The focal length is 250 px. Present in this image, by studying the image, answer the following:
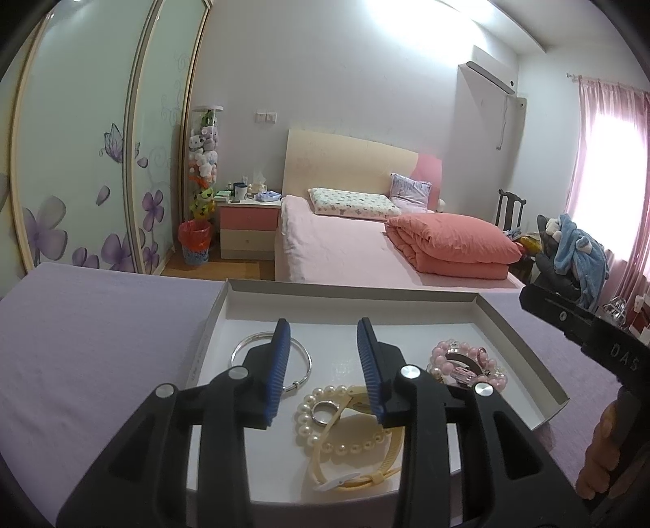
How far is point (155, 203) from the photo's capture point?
4.407 ft

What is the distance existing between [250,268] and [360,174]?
1173 mm

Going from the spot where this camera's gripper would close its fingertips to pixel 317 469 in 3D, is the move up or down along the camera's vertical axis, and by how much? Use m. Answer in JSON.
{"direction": "down", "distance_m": 0.088}

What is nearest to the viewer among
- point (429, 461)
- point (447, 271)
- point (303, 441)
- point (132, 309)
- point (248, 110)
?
point (429, 461)

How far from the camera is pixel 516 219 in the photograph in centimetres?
208.7

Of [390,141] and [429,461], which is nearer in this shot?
[429,461]

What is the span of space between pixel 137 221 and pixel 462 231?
1.751 meters

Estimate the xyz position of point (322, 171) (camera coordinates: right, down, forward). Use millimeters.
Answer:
(-12, -757, 1919)

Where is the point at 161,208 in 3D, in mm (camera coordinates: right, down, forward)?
(-1139, -398, 1447)

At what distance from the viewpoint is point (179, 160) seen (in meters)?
1.606

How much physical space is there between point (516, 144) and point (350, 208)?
2.414 m

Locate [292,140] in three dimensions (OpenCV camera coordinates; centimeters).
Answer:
(-24.7, -97.8, 177.7)

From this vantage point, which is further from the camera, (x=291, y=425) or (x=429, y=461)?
(x=291, y=425)

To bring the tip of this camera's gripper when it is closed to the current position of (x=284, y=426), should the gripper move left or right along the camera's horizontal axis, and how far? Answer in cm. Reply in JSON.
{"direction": "left", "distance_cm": 2.7}

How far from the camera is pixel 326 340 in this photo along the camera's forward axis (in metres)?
0.235

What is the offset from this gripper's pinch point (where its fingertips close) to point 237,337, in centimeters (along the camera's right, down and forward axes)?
(-8.0, 3.3, 8.5)

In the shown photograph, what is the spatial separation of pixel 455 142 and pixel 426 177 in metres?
0.555

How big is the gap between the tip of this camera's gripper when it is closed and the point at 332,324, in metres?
0.130

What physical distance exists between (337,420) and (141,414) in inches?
5.43

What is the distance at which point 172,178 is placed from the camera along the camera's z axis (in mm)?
1571

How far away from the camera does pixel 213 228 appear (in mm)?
1798

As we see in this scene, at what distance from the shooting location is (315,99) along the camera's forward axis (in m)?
1.693

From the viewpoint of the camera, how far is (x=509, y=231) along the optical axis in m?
1.959

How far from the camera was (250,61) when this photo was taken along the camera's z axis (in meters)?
1.437

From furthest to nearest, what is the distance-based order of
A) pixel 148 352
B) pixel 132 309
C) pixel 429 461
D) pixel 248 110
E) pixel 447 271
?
pixel 248 110 → pixel 447 271 → pixel 132 309 → pixel 148 352 → pixel 429 461

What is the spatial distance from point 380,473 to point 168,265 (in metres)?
1.935
